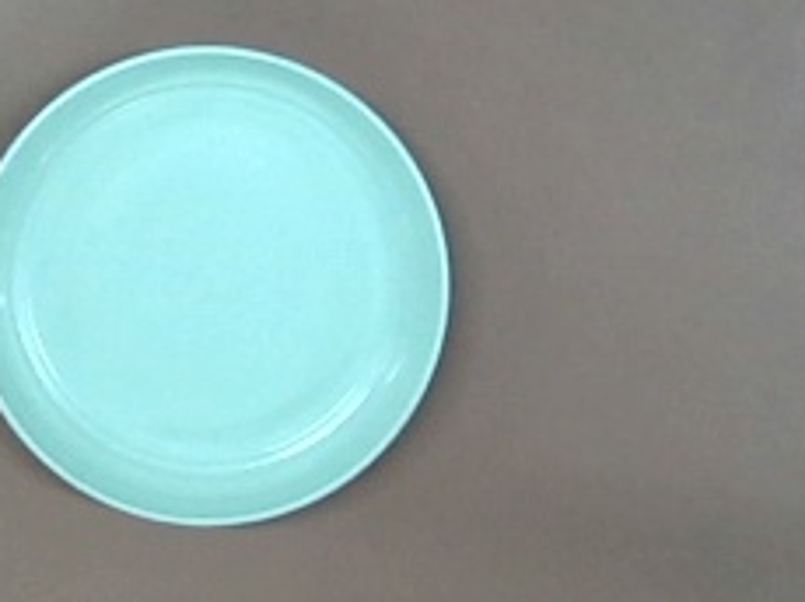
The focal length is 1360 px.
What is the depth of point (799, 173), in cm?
58.4
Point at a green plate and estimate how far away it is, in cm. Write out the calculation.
Pixel: (208, 285)
Edges: (208, 47), (208, 526)
Size in pixels = 526 - 47 = 479 px
Actual size ≈ 20.1 cm
Depth = focal length × actual size / size in pixels = 1360 × 20.1 / 479 = 57.1 cm
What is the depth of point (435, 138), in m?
0.578
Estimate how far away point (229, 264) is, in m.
0.577
